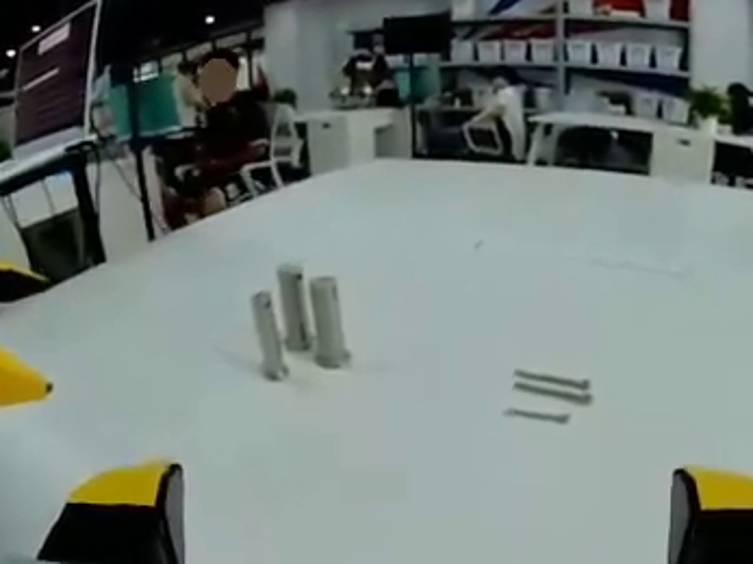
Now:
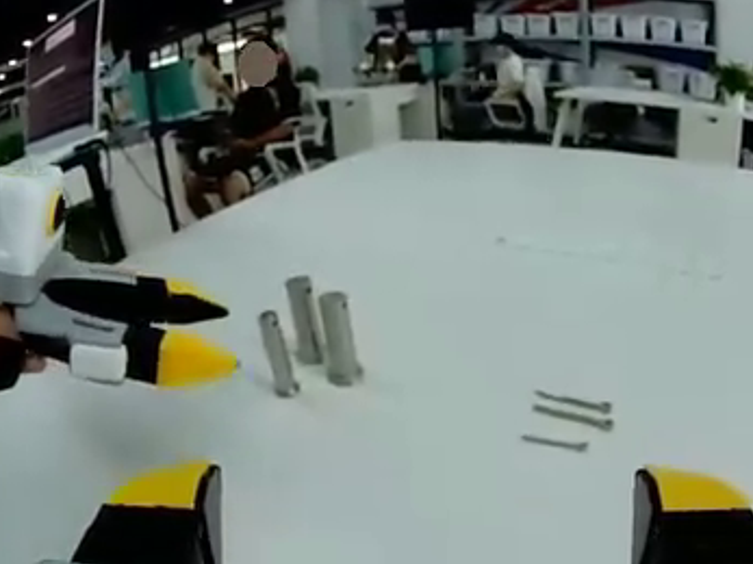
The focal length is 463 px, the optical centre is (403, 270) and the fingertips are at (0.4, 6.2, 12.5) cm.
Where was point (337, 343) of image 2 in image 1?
[326, 328]
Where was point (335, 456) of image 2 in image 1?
[325, 430]
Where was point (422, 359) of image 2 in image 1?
[406, 345]
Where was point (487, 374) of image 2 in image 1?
[469, 357]
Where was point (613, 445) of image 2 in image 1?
[594, 419]
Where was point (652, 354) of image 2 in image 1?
[627, 340]
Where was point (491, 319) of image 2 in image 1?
[472, 311]
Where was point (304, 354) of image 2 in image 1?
[292, 342]
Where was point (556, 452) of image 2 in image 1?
[538, 425]
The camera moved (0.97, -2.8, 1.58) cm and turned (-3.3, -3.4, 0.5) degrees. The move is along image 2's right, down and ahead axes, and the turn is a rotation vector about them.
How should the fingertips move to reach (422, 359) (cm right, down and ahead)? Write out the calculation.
Match in image 1: (406, 345)
Lens distortion: small
With the camera's turn undone = (406, 345) rotated by (3.3, 3.4, -0.5) degrees = (434, 318)
Shift in y = 318 - 359 = -41 px
Pixels from centre = 318 - 270 = 48 px
Depth = (focal length × move down - pixels from centre × move ahead) / shift = (463 × (-2.8) - 48 × 1.58) / (-41) = (-1296.4 - 75.84) / (-41) = -1372.24 / (-41) = 33.5 cm
Right of the camera = (x - centre x) × depth / focal length = (422 - 403) × 33.5 / 463 = 1.4 cm
Down from the camera = (y - centre y) × depth / focal length = (359 - 270) × 33.5 / 463 = 6.4 cm
Offset = (right, down, depth) - fingertips = (1.4, 6.4, 33.5) - (0.4, 6.2, 12.5) = (1.0, 0.2, 21.0) cm
Between the fingers? no
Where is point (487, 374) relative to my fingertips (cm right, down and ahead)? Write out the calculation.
Match in image 1: (469, 357)
Lens distortion: small
With the camera's turn undone = (469, 357) rotated by (3.3, 3.4, -0.5) degrees = (497, 330)
Shift in y = 330 - 374 = -44 px
Pixels from centre = 330 - 270 = 60 px
Depth = (focal length × move down - pixels from centre × move ahead) / shift = (463 × (-2.8) - 60 × 1.58) / (-44) = (-1296.4 - 94.8) / (-44) = -1391.2 / (-44) = 31.6 cm
Right of the camera ≈ 5.9 cm
Down from the camera ≈ 7.3 cm
Offset = (right, down, depth) - fingertips = (5.9, 7.3, 31.6) - (0.4, 6.2, 12.5) = (5.5, 1.1, 19.1) cm
Between the fingers? no
